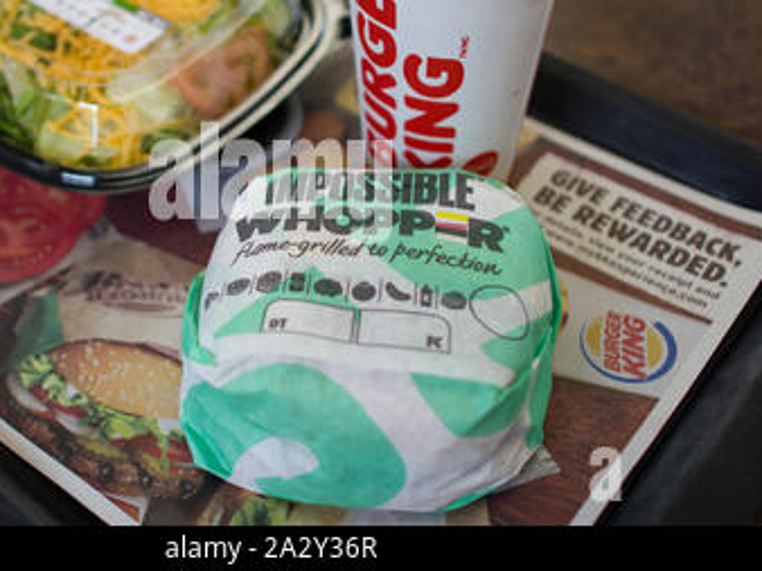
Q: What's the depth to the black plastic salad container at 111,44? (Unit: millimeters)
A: 514
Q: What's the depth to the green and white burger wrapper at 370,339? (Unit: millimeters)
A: 414
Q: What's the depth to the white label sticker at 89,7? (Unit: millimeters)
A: 528
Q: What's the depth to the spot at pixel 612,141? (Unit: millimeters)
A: 530
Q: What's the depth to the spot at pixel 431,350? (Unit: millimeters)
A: 412
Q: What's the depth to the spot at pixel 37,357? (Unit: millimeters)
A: 488
